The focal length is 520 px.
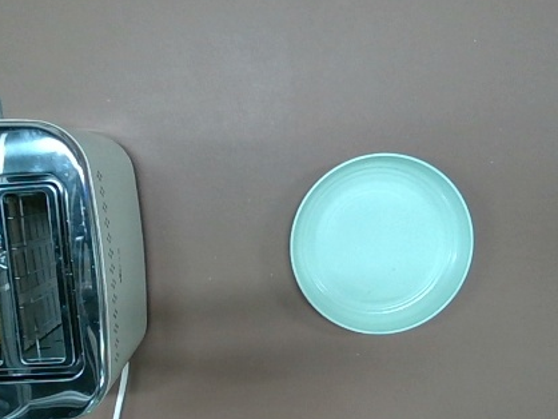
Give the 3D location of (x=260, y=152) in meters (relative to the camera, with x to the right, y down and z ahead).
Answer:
(-0.021, -0.062, 0.579)

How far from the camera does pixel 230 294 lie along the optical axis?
588mm

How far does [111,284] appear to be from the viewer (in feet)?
1.393

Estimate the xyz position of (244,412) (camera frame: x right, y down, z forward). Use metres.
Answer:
(-0.041, 0.243, 0.599)

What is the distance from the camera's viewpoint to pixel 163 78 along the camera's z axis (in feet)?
1.862

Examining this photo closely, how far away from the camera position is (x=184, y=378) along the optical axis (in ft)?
1.942

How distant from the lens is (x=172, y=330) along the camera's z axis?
587mm

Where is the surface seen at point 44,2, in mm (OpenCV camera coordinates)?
(-253, -224, 555)

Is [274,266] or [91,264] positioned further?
[274,266]

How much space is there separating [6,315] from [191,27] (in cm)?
35.1

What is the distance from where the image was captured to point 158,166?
1.882ft

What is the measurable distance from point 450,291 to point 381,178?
0.148 m

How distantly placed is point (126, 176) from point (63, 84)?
139 millimetres

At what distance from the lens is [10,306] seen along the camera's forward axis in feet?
1.309

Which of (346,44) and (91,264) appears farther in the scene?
(346,44)

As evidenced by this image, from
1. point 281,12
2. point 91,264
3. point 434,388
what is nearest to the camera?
point 91,264

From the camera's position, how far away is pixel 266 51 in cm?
57.2

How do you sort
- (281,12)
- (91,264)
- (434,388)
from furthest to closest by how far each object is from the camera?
1. (434,388)
2. (281,12)
3. (91,264)

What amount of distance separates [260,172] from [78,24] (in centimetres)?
25.5

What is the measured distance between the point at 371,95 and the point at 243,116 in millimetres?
141

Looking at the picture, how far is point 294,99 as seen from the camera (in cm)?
57.7

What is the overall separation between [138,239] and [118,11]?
0.247 meters
